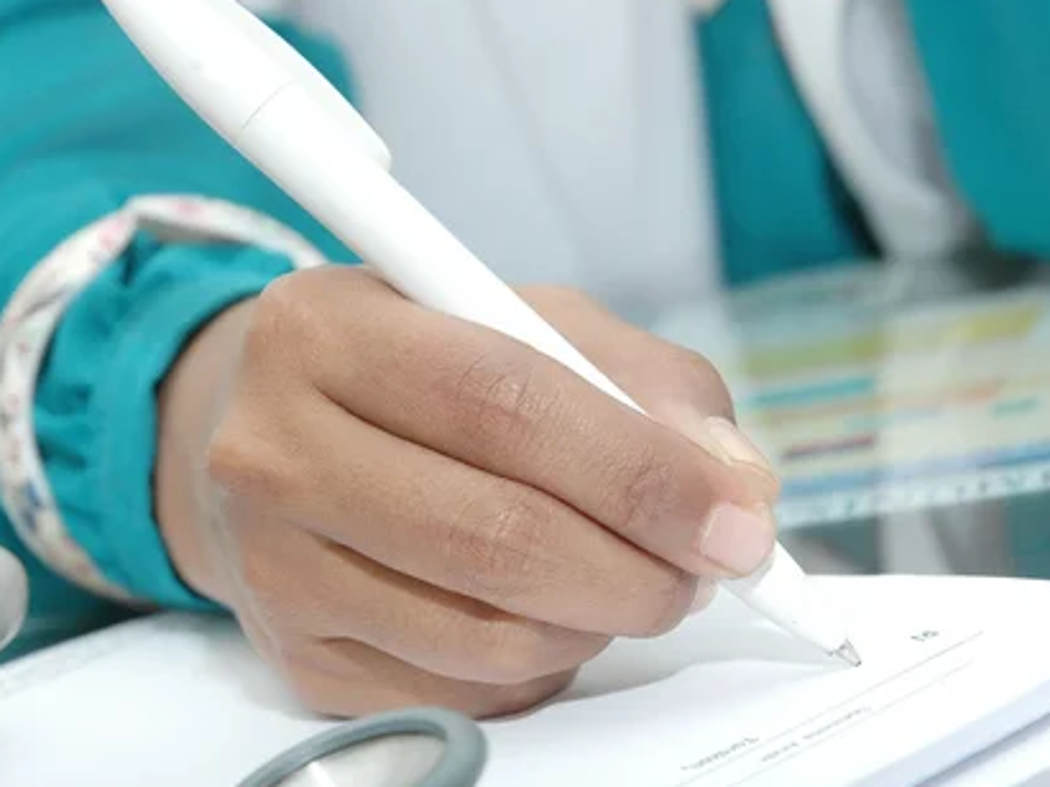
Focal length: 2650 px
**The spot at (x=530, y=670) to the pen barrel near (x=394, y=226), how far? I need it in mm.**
69

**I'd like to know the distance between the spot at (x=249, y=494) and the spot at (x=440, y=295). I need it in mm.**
49

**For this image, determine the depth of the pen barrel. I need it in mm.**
389

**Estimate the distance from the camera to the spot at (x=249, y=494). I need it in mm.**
417

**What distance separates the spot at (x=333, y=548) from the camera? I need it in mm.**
413

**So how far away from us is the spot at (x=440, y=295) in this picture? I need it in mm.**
393

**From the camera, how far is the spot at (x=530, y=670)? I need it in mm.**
396

